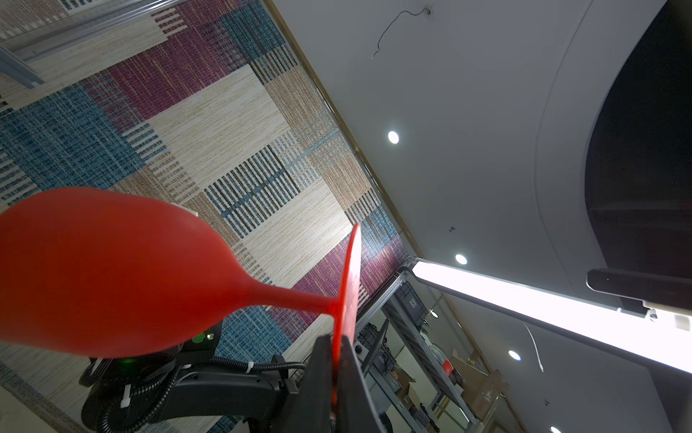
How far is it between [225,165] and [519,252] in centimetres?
227.5

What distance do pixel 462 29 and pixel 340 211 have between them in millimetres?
1275

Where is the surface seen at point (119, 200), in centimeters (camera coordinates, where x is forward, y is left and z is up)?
(11.6, 10.1, 0.4)

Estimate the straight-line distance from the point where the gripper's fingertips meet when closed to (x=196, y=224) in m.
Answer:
0.087

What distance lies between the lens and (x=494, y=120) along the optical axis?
4.891ft

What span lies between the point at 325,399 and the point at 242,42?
2.721ft

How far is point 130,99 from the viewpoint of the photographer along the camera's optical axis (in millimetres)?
590

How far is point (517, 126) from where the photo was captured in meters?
1.419

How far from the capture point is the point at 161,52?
0.615 metres

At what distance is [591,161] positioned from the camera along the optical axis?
1.300 m

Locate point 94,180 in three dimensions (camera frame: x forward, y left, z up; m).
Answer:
(0.565, 0.555, 0.062)

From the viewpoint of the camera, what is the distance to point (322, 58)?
235.8cm

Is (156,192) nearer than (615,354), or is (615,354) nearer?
(615,354)

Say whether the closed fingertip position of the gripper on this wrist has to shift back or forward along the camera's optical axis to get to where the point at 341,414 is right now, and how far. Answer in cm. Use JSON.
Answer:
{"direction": "back", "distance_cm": 3.3}

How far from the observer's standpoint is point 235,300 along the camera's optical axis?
113mm

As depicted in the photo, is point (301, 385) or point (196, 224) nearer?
point (301, 385)

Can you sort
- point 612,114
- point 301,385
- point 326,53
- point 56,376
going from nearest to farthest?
1. point 301,385
2. point 56,376
3. point 612,114
4. point 326,53

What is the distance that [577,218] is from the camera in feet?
4.891

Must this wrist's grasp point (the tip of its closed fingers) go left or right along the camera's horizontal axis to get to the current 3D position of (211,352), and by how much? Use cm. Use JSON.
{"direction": "left", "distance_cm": 16.5}

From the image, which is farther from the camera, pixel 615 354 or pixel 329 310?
pixel 615 354

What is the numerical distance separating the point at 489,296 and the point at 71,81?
42.91 inches

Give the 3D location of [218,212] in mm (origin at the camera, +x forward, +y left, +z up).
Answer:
(661, 309, -8)

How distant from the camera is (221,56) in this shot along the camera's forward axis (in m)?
0.665

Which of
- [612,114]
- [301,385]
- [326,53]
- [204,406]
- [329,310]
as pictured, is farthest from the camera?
[326,53]

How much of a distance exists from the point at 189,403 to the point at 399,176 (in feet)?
8.154

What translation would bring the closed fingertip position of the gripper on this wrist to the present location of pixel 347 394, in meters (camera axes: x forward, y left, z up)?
(-0.028, -0.005, 0.004)

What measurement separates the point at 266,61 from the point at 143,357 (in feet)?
2.309
